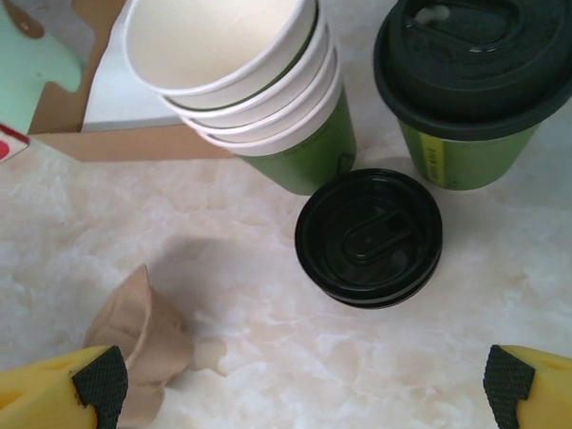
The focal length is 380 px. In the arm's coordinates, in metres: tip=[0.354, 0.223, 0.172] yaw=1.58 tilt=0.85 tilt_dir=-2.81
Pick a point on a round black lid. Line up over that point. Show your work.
Round black lid: at (368, 229)
Going straight down, the gripper lands at: (391, 359)
Offset right in the image ≈ -0.006 m
Offset up in the image ≈ 0.080 m
Image right, in the arm's axes = (cos(yaw), sin(yaw)) = (cos(1.58), sin(1.58)) = (-0.009, 1.000)
Image up, in the arm's axes = (-sin(yaw), cos(yaw)) = (-1.000, -0.009)
Move = offset right · image right + offset up · image up = -0.006 · (-0.009, 1.000) + 0.080 · (-1.000, -0.009) = (-0.080, -0.007) m
New position = tip + move = (0.354, 0.223) + (-0.080, -0.007) = (0.274, 0.216) m
Length of the move = √((-0.080)² + (-0.007)²) = 0.080 m
Lined up before moving (within 0.02 m)? 0.080 ≥ 0.02, so no
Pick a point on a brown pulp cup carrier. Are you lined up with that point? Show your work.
Brown pulp cup carrier: at (167, 341)
Going straight down, the gripper lands at: (391, 359)
Offset right in the image ≈ -0.131 m
Offset up in the image ≈ 0.011 m
Image right, in the arm's axes = (cos(yaw), sin(yaw)) = (cos(1.58), sin(1.58)) = (-0.009, 1.000)
Image up, in the arm's axes = (-sin(yaw), cos(yaw)) = (-1.000, -0.009)
Move = offset right · image right + offset up · image up = -0.131 · (-0.009, 1.000) + 0.011 · (-1.000, -0.009) = (-0.010, -0.131) m
New position = tip + move = (0.354, 0.223) + (-0.010, -0.131) = (0.344, 0.092) m
Length of the move = √((-0.010)² + (-0.131)²) = 0.131 m
Lined up (within 0.02 m)? 0.131 ≥ 0.02, so no
